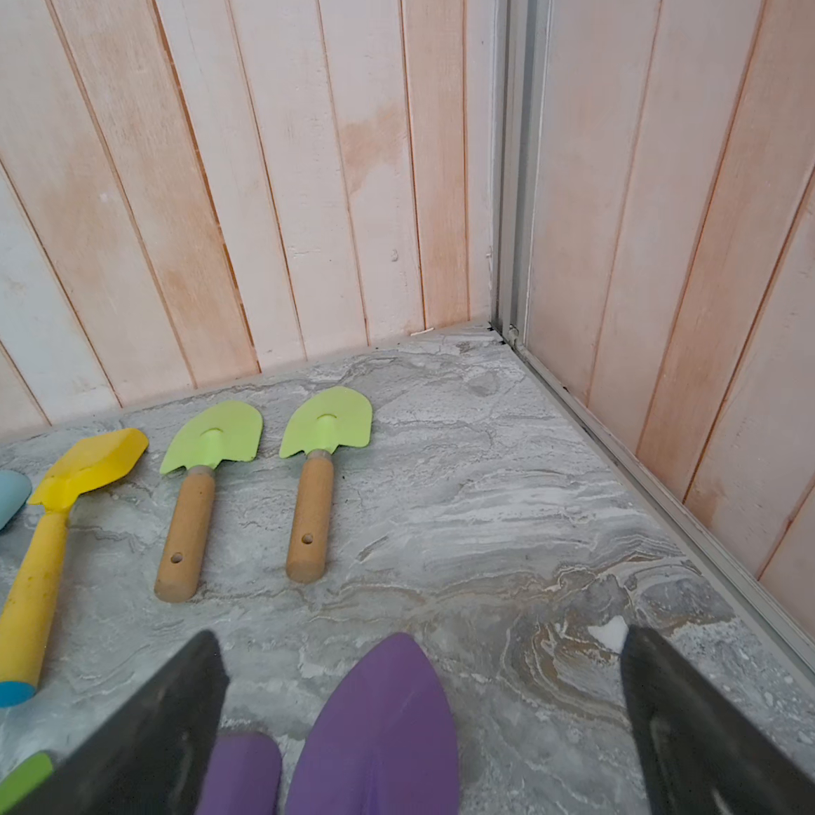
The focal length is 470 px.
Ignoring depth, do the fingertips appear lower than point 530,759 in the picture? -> no
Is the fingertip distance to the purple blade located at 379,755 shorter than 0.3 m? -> yes
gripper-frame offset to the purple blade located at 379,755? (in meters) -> 0.022 m to the left, 0.136 m down, 0.054 m forward
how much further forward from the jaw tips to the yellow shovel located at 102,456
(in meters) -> 0.228 m
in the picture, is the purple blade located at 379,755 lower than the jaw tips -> yes
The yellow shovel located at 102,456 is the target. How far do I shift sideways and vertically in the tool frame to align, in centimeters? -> 24.5 cm to the left, 11.1 cm down
